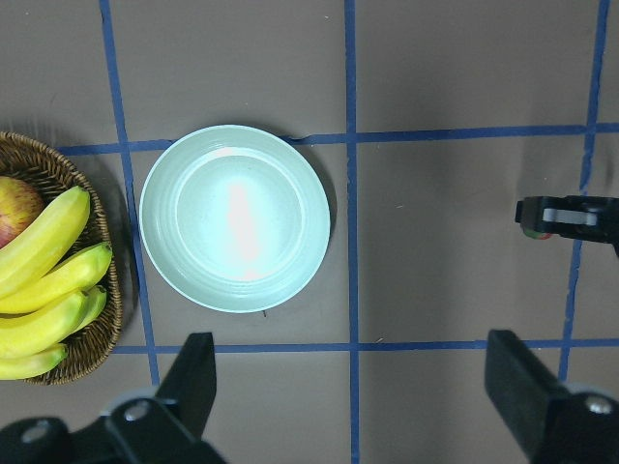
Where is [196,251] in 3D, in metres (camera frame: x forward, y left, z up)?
(0.490, 0.131, -0.023)

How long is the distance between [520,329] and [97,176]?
493mm

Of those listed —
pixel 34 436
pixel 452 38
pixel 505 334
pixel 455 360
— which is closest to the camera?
pixel 34 436

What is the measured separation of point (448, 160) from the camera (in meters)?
0.463

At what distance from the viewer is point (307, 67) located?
44.5 centimetres

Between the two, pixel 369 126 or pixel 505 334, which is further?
pixel 369 126

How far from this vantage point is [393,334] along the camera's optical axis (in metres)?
0.514

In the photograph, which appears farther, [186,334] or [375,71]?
[186,334]

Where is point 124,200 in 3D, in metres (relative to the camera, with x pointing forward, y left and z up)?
(0.486, 0.208, 0.032)

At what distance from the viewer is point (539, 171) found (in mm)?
462

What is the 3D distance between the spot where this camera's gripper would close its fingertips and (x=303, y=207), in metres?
0.318

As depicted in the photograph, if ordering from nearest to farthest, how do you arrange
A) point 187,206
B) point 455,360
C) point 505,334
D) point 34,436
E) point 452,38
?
1. point 34,436
2. point 505,334
3. point 452,38
4. point 187,206
5. point 455,360

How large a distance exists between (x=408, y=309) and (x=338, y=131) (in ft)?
0.691

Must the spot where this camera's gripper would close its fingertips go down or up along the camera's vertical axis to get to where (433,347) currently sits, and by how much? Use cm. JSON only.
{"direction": "down", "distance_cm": 9.5}

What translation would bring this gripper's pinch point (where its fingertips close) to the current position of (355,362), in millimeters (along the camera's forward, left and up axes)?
(365, -33, -115)

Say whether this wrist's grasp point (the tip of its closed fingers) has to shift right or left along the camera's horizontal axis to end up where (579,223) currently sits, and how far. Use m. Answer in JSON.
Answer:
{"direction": "right", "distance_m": 0.171}

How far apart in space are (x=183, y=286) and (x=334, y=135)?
0.741 ft

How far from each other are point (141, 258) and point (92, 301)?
0.068 meters

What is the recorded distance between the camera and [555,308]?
0.500 m

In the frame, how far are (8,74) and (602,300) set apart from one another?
2.199 feet

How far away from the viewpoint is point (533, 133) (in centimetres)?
45.3

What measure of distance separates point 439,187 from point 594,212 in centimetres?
17.7

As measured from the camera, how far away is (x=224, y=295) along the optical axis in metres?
0.492

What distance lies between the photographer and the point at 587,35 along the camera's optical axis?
1.406 feet

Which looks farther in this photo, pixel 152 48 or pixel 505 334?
pixel 152 48

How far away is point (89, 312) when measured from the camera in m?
0.461

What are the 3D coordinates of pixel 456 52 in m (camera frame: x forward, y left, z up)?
(0.436, -0.134, 0.172)
